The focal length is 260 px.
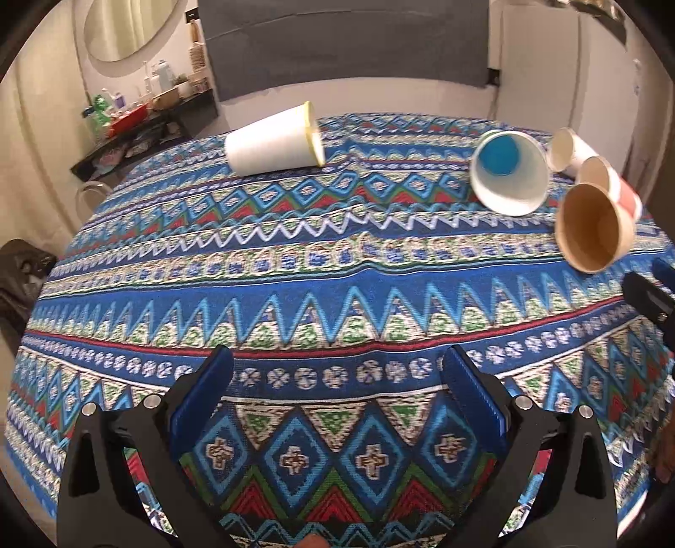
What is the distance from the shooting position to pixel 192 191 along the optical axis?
0.263 metres

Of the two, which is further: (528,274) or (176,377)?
(528,274)

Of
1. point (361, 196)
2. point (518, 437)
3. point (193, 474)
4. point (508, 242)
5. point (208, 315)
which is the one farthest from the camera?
point (361, 196)

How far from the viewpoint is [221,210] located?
226 millimetres

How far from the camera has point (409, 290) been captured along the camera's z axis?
15.0cm

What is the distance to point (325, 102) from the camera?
872 mm

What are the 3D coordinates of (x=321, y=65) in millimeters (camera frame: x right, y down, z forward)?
(-57, -800, 749)

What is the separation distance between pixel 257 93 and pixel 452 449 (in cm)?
115.2

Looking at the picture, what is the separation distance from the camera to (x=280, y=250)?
0.180 meters

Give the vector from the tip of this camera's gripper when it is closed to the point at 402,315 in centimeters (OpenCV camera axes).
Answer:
(3.7, -1.2, 0.9)

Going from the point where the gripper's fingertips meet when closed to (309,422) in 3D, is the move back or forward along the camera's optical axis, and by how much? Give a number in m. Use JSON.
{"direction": "back", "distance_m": 0.024}

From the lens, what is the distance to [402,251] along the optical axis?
17.1 cm

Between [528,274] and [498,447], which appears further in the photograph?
[528,274]

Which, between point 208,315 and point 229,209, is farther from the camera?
point 229,209

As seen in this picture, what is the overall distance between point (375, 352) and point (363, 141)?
0.274 meters

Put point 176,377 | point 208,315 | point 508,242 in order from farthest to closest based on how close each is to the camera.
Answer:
1. point 508,242
2. point 208,315
3. point 176,377

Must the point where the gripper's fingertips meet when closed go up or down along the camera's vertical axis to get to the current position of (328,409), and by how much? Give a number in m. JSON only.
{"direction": "down", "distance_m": 0.029}

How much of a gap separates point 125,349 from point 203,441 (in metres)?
0.095

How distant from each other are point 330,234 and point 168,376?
0.482 ft

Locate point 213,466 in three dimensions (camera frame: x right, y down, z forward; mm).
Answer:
(-60, 93, 89)

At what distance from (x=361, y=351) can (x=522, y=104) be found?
1183 mm

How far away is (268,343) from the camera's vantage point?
13.5 cm

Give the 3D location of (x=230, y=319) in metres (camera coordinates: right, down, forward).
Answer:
(-0.064, 0.027, 0.146)

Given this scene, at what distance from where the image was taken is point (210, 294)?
0.159 metres

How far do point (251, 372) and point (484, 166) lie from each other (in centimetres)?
29.2

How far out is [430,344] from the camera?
0.127 metres

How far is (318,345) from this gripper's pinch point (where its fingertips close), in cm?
1.0
